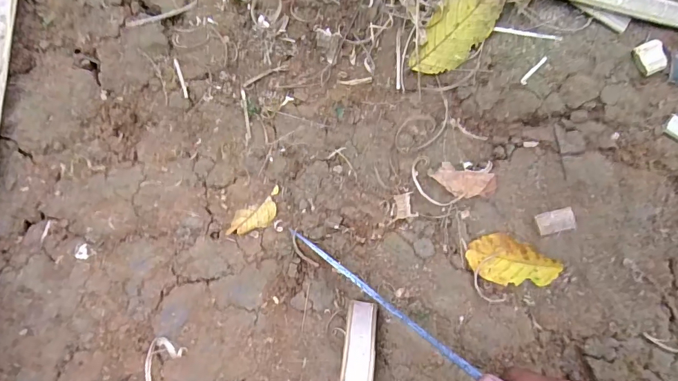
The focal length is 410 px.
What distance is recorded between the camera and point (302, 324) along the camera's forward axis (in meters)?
0.381

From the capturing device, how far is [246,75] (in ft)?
1.488

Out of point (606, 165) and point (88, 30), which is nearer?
point (606, 165)

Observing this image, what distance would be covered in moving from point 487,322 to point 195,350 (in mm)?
269

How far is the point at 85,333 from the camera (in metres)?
0.385

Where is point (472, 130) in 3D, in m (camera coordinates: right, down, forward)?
(0.139, -0.062, 0.428)

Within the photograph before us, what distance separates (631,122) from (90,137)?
55.9 cm

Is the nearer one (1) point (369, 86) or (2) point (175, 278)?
(2) point (175, 278)

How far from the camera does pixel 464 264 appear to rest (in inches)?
15.49

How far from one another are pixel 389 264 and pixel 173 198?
0.225 meters

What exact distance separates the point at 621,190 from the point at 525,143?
0.333 feet

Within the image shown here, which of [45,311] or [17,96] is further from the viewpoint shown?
[17,96]

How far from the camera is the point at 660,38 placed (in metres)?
0.434

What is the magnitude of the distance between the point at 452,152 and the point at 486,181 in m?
0.044

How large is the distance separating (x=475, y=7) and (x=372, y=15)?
107 millimetres

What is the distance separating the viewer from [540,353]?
1.239 feet

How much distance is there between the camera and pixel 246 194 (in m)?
0.417

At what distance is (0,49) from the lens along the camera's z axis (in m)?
0.431

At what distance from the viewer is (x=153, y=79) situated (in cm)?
45.0

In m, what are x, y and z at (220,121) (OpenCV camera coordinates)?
(-0.125, -0.073, 0.434)

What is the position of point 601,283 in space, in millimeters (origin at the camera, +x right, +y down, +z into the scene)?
(247, 88, 389)
